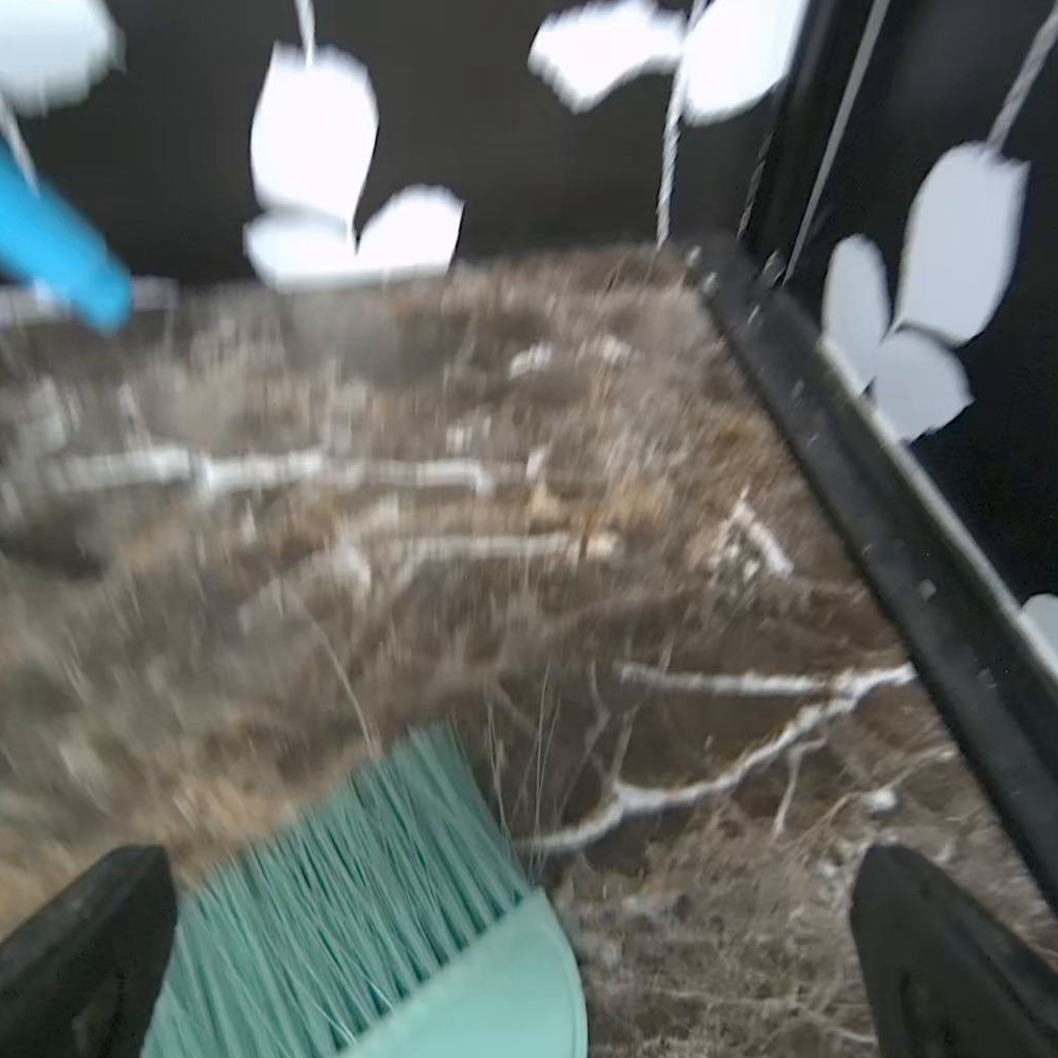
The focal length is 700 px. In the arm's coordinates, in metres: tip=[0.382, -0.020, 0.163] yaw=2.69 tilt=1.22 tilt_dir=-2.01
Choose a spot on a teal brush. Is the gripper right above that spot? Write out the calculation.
Teal brush: pixel (369, 953)
Where the gripper would land: (517, 1039)
Error right in the image ~ -0.045 m
Error up in the image ~ 0.019 m
Image right, in the arm's axes = (cos(yaw), sin(yaw)) = (cos(2.69), sin(2.69)) = (-0.900, 0.436)
Image up, in the arm's axes = (-sin(yaw), cos(yaw)) = (-0.436, -0.900)
Move = error right * image right + error up * image up = -0.045 * (-0.900, 0.436) + 0.019 * (-0.436, -0.900) = (0.032, -0.037) m
Target = tip + move = (0.382, -0.020) + (0.032, -0.037) = (0.414, -0.057) m
Length of the move = sqrt(0.032**2 + (-0.037)**2) = 0.049 m
Lined up (within 0.02 m)? 0.049 >= 0.02, so no
